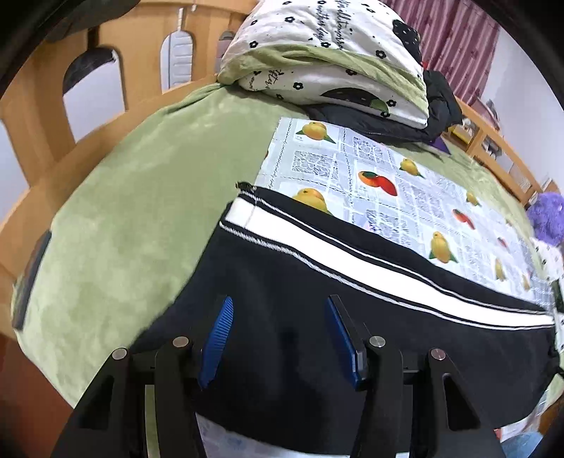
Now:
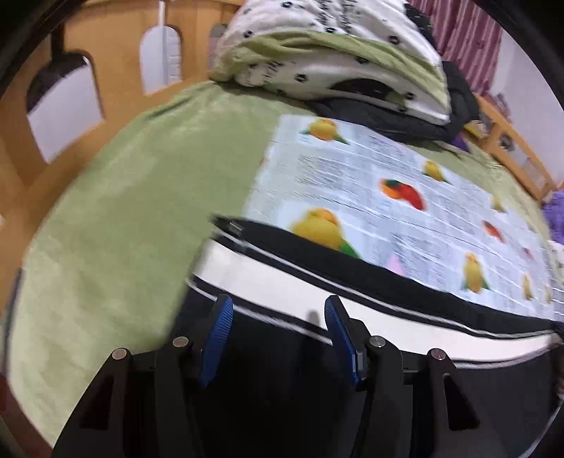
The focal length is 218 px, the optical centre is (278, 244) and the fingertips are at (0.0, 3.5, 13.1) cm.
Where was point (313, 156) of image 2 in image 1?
[306, 151]
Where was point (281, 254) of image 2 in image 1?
[282, 210]
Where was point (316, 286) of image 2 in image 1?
[307, 232]
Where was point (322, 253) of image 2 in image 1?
[315, 213]
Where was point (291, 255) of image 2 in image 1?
[289, 211]
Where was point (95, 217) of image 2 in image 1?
[126, 188]
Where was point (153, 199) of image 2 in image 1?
[177, 176]
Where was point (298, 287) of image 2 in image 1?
[294, 230]
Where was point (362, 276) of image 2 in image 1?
[345, 232]
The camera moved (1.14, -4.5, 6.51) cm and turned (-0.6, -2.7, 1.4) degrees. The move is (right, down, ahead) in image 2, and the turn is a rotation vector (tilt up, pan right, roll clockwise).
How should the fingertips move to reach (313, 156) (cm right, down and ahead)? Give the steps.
In image 1: (306, 151)
Lens distortion: small
With the camera's turn undone = (306, 151) rotated by (0.6, 2.7, -1.4) degrees = (314, 147)
Parallax in y = 147 - 156 = -9 px, too small to triangulate
Depth ≈ 29.8 cm
Right of the camera ≈ 5.2 cm
Down from the camera ≈ -12.9 cm
Offset = (right, down, depth) - fingertips = (5.2, -12.9, 29.8) - (0.0, 3.5, 13.1) = (5.2, -16.4, 16.7) cm
Between the fingers? no
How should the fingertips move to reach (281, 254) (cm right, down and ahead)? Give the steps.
In image 1: (282, 210)
Lens distortion: small
With the camera's turn undone = (282, 210) rotated by (0.6, 2.7, -1.4) degrees = (291, 207)
Parallax in y = 207 - 254 = -47 px
Pixels from centre = 207 - 244 = -37 px
Depth = (focal length * move down - pixels from centre * move ahead) / parallax = (218 * (-4.5) - (-37) * 6.51) / (-47) = (-981 - (-240.87)) / (-47) = -740.13 / (-47) = 15.7 cm
Right of the camera = (x - centre x) * depth / focal length = (281 - 278) * 15.7 / 218 = 0.2 cm
Down from the camera = (y - centre y) * depth / focal length = (254 - 244) * 15.7 / 218 = 0.7 cm
Offset = (right, down, depth) - fingertips = (0.2, 0.7, 15.7) - (0.0, 3.5, 13.1) = (0.2, -2.8, 2.6) cm
Between the fingers? no
